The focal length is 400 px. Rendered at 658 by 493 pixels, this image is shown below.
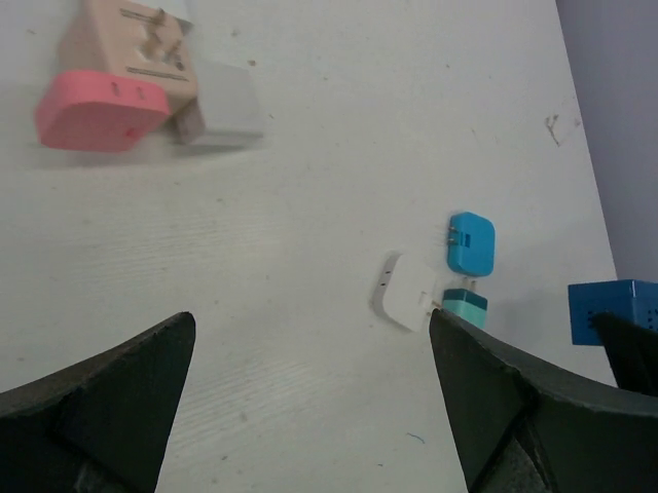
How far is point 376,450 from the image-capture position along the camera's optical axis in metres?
0.35

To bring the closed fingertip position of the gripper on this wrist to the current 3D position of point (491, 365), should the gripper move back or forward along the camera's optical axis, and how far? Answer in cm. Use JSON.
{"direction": "back", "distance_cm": 5.4}

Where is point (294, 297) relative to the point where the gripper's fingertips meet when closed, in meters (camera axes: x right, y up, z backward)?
(-0.025, -0.014, -0.179)

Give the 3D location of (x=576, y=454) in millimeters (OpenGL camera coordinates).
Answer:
(38, -33, -63)

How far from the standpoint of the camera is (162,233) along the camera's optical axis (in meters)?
0.28

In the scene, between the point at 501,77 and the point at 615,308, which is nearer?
the point at 615,308

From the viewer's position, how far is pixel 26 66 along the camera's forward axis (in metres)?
0.25

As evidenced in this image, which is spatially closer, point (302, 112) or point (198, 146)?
point (198, 146)

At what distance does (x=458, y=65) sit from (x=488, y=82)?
2.19 inches

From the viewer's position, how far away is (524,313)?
47.8cm

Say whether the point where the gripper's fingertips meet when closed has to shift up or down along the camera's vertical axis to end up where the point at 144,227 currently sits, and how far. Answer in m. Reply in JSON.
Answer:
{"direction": "up", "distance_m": 0.040}

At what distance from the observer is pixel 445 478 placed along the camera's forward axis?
0.38 meters

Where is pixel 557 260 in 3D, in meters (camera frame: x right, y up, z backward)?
(0.295, -0.014, -0.528)

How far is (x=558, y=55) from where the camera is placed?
60.2 cm

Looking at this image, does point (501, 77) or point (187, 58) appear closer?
point (187, 58)

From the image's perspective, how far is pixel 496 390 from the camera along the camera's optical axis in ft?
0.30

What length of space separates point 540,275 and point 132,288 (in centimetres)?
46.0

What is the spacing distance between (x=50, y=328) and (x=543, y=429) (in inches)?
10.68

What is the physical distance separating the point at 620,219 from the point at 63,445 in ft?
2.51

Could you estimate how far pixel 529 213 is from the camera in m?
0.51

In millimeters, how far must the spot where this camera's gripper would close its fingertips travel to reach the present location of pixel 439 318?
45

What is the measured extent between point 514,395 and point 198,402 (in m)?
0.25

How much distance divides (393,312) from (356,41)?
26.9cm

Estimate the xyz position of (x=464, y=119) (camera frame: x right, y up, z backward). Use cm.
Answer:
(15.0, 15.2, -46.7)

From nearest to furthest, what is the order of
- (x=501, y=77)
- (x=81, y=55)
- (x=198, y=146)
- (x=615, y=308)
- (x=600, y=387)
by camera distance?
1. (x=600, y=387)
2. (x=81, y=55)
3. (x=198, y=146)
4. (x=615, y=308)
5. (x=501, y=77)

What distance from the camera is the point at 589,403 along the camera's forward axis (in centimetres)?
6.5

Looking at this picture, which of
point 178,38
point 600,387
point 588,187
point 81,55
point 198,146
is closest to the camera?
point 600,387
